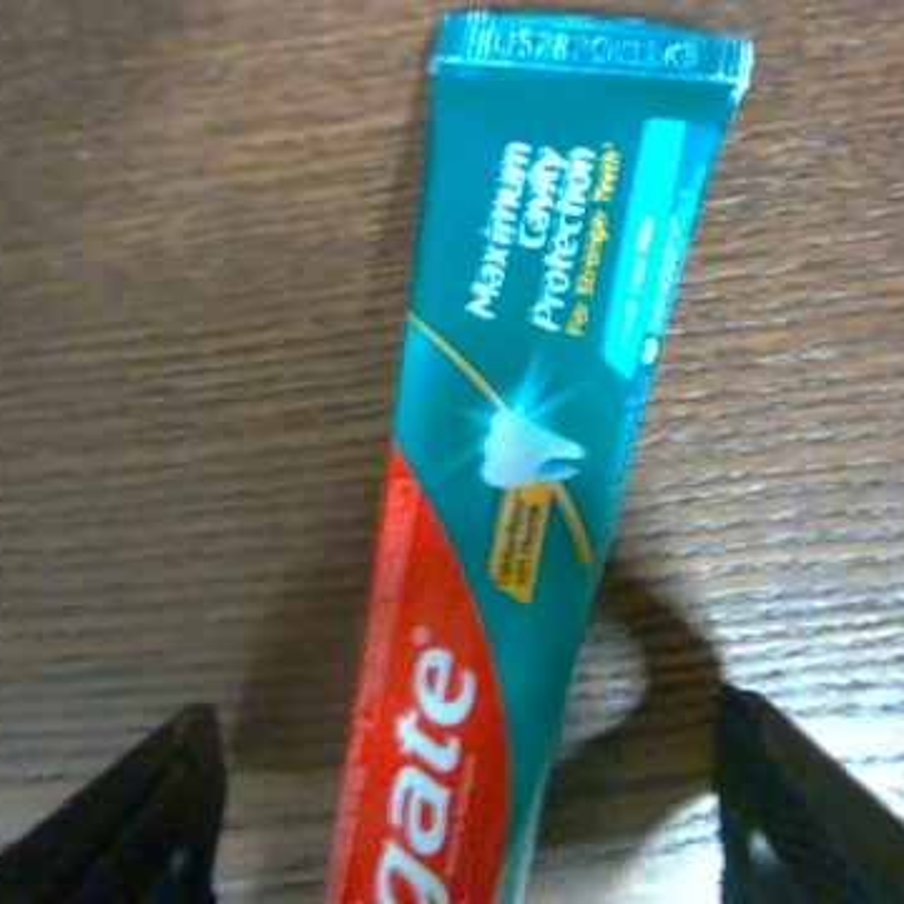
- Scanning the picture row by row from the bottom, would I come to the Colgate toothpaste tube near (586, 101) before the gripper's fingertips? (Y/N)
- N
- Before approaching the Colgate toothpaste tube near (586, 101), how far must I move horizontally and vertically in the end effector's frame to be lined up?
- right by 1.6 centimetres, up by 6.9 centimetres
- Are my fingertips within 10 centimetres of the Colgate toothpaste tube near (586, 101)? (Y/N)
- Y
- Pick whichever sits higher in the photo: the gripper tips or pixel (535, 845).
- the gripper tips
